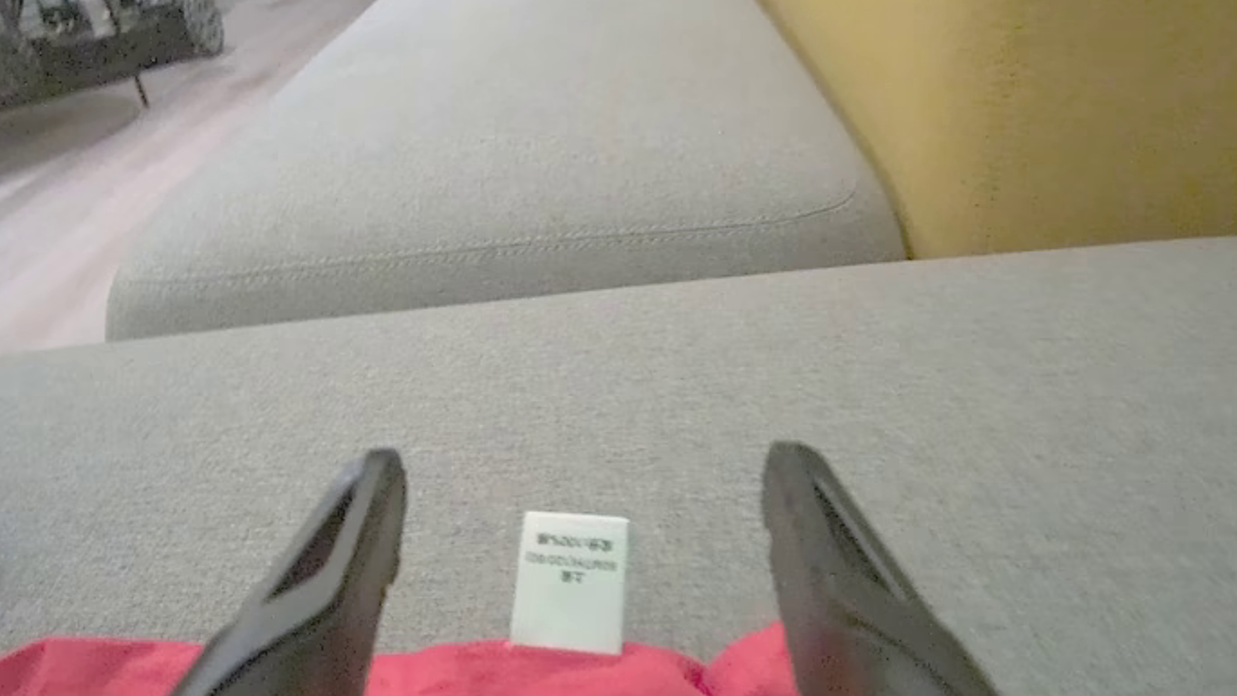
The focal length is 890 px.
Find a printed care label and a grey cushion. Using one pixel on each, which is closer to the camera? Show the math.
Printed care label: at (571, 543), depth ≈ 20.9 cm
Grey cushion: at (555, 131), depth ≈ 64.9 cm
Comparison: 20.9 < 64.9
Closer: printed care label
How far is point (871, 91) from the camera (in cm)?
68.0
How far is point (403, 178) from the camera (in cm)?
62.8
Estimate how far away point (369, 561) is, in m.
0.094
